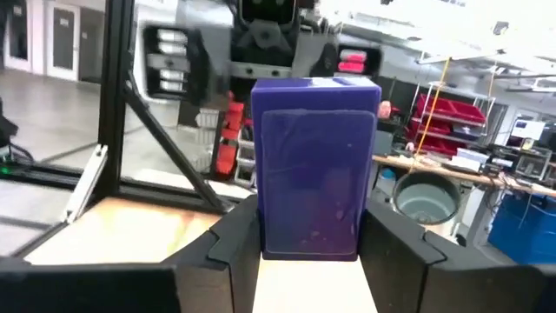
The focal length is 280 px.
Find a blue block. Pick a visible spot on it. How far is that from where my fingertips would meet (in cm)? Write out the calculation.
Where the fingertips would meet: pixel (306, 205), depth ≈ 10.9 cm
Blue block: pixel (314, 112), depth ≈ 7.7 cm
Ahead = object depth − fingertip depth = 7.7 − 10.9 = -3.2 cm
Right of the fingertips ≈ -0.1 cm
Down from the fingertips ≈ -3.1 cm
Distance = √(ahead² + right² + down²) = √((-3.2)² + (-0.1)² + (-3.1)²) = 4.5 cm
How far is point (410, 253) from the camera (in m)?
0.064
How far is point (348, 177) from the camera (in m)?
0.085
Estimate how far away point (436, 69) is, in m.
4.673
